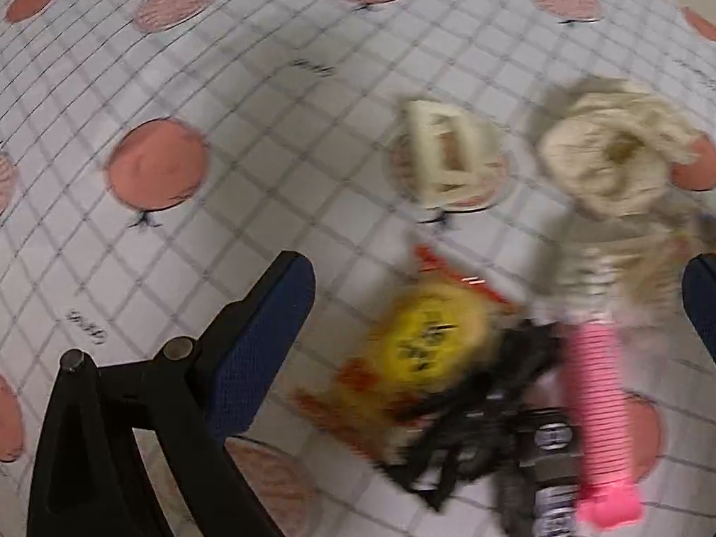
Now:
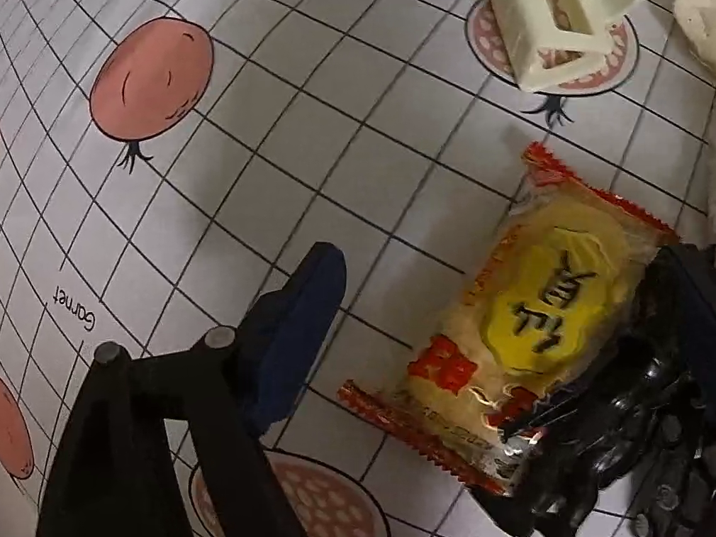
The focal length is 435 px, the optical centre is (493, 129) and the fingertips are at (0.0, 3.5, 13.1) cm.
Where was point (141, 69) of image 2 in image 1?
[149, 157]
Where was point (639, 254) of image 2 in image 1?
[490, 319]
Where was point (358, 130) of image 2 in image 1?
[308, 227]
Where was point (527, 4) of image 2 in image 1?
[424, 153]
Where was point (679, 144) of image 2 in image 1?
[535, 246]
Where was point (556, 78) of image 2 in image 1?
[444, 200]
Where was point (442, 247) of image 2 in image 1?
[360, 305]
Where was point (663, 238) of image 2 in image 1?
[508, 312]
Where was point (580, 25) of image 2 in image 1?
[463, 165]
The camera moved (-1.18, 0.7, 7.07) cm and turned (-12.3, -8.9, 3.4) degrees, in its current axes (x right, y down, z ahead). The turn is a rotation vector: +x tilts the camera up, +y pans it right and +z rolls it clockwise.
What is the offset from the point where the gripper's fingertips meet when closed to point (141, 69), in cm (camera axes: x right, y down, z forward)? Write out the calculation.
Same point in image 1: (149, 157)
Lens distortion: noticeable, but triangulation still works here
Corrected for the turn = (149, 157) rotated by (12.3, 8.9, -3.4) degrees = (246, 82)
Shift in x = 246 - 141 = 105 px
Pixels from centre = 246 - 493 = -247 px
Depth = (focal length × move right - pixels from centre × move ahead) / shift = (435 × (-1.18) - (-247) × 7.07) / 105 = (-513.3 - (-1746.29)) / 105 = 1232.99 / 105 = 11.7 cm
Right of the camera ≈ -12.7 cm
Down from the camera ≈ -2.2 cm
Offset = (right, down, depth) - fingertips = (-12.7, -2.2, 11.7) - (0.0, 3.5, 13.1) = (-12.7, -5.7, -1.4) cm
Between the fingers? no
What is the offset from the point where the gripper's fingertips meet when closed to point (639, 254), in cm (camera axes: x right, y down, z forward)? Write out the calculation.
Same point in image 1: (490, 319)
Lens distortion: too large to triangulate
Depth by eye ≈ 11.3 cm
Right of the camera ≈ 4.1 cm
Down from the camera ≈ 3.5 cm
Offset = (right, down, depth) - fingertips = (4.1, 3.5, 11.3) - (0.0, 3.5, 13.1) = (4.1, 0.0, -1.8) cm
Between the fingers? maybe
